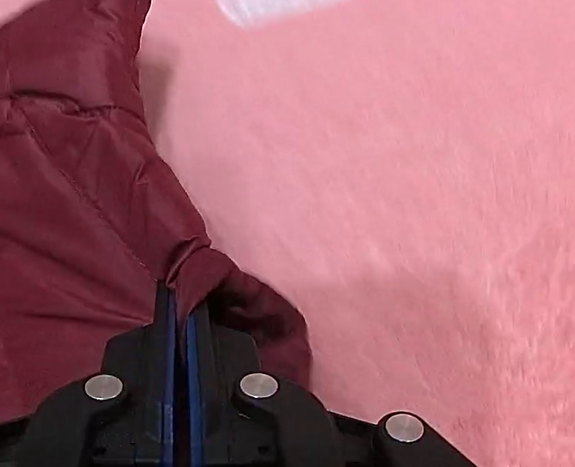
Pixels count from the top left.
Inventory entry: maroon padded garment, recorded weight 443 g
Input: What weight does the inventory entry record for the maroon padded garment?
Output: 443 g
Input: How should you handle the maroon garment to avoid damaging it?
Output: grip it gently and don't yank the fabric
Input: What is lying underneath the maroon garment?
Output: a fuzzy pink surface
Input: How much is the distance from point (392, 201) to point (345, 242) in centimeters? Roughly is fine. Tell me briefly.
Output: The direct distance between point (392, 201) and point (345, 242) works out to 2 cm.
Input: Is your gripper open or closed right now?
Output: Your gripper is closed on a fold of fabric.
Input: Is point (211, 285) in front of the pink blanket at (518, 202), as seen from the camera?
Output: Yep.
